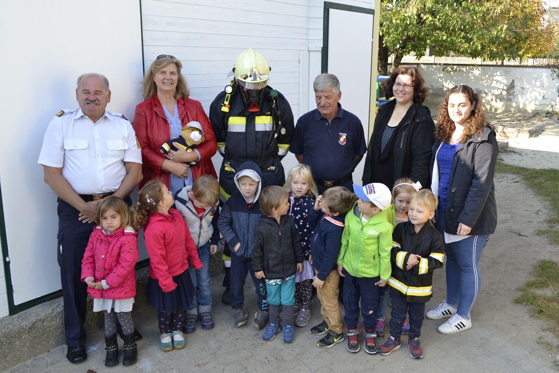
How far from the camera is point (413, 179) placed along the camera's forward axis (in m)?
3.92

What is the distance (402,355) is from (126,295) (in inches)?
78.2

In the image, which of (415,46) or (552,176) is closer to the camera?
(552,176)

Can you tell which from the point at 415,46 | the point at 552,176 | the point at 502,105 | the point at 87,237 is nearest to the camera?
the point at 87,237

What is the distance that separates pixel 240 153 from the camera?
13.2ft

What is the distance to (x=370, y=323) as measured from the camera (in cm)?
367

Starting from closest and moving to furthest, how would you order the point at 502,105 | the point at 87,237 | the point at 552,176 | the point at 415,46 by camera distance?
the point at 87,237, the point at 552,176, the point at 415,46, the point at 502,105

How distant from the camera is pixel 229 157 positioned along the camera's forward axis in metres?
4.11

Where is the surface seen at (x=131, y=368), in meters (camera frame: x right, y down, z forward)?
(-1.01, 1.25, 3.57)

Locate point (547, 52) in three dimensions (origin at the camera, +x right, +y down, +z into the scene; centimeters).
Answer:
(1096, -545, 2003)

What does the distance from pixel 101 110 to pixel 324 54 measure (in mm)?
3188

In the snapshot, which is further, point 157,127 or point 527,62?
point 527,62

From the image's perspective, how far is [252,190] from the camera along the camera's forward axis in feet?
12.3

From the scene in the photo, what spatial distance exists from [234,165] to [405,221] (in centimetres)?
142

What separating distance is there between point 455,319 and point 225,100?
251cm

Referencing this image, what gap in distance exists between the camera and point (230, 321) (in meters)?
4.19

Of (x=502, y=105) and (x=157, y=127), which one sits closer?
(x=157, y=127)

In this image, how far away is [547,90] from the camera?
15.2 metres

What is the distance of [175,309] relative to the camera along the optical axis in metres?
3.67

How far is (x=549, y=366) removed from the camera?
3478mm

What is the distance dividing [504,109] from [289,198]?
1440cm

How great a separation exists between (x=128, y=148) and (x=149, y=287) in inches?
39.6

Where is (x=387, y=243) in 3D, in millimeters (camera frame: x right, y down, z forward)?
(735, 388, 3423)
